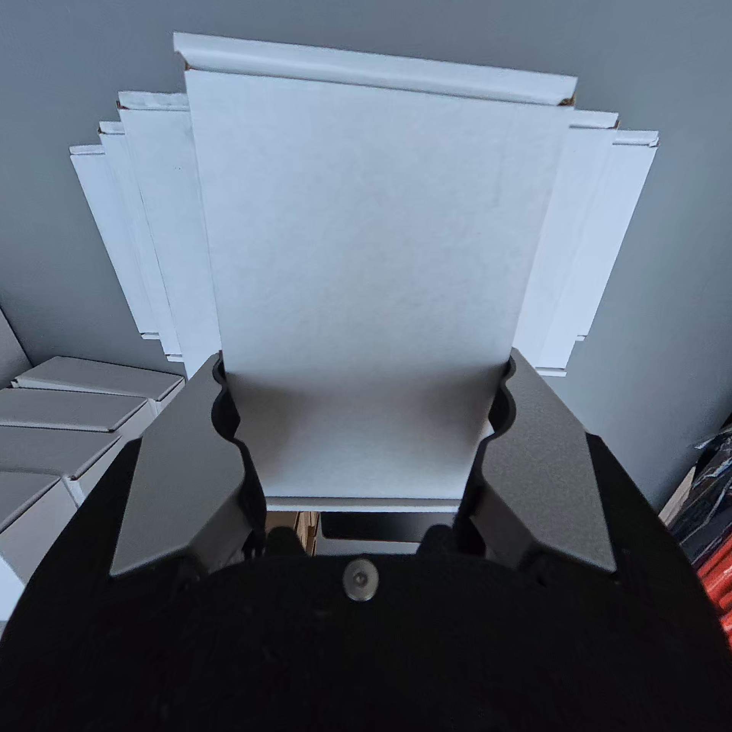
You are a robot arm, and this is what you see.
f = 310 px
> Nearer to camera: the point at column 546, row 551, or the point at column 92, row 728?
The point at column 92, row 728, I think.
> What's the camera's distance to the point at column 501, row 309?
4.1 inches, roughly.
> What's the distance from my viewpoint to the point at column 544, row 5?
Somewhere near 8.8 inches.
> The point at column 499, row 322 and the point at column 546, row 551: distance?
About 2.8 inches, straight-line.
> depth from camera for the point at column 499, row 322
Somewhere near 4.2 inches.
